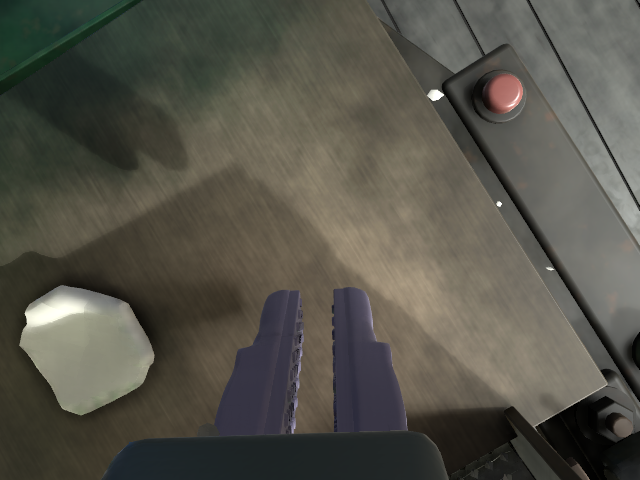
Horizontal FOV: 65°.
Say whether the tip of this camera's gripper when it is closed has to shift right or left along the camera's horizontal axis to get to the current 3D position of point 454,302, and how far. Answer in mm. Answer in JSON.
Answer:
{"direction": "right", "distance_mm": 57}

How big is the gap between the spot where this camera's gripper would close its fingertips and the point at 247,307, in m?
0.058

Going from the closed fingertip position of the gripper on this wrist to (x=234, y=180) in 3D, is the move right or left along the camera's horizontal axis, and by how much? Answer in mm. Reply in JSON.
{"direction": "left", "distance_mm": 36}

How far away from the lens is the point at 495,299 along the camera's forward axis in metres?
0.209

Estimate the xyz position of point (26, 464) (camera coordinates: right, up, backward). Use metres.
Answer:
(-0.131, -0.101, -0.223)

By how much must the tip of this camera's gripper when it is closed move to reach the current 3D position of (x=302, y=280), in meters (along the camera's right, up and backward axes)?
(-0.007, 0.007, -0.047)

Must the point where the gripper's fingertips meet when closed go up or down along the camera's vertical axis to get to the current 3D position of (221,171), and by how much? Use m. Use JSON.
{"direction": "up", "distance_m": 0.054}

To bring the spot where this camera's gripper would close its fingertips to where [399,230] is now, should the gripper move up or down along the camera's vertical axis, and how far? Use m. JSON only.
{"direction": "up", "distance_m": 0.028}

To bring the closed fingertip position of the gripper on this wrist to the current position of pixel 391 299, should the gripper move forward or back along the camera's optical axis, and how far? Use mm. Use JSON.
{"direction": "forward", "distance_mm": 45}

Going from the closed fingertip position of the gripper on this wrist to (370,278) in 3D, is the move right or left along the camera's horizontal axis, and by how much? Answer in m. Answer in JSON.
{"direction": "right", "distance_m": 0.022}

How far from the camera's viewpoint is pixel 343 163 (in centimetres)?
21.3

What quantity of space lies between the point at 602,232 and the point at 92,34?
0.248 meters

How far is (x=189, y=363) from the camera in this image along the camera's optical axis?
218mm

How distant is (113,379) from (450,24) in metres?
0.949

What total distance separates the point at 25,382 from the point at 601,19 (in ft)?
3.556

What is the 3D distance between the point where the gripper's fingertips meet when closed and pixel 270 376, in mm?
54

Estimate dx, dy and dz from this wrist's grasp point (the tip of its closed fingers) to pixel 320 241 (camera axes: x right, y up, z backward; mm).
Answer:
(1, 23, -47)

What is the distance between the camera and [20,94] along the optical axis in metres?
0.223

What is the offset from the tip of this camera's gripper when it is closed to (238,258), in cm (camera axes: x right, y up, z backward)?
(-3.5, 1.6, -4.9)

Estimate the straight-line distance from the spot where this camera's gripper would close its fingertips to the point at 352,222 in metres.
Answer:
0.057
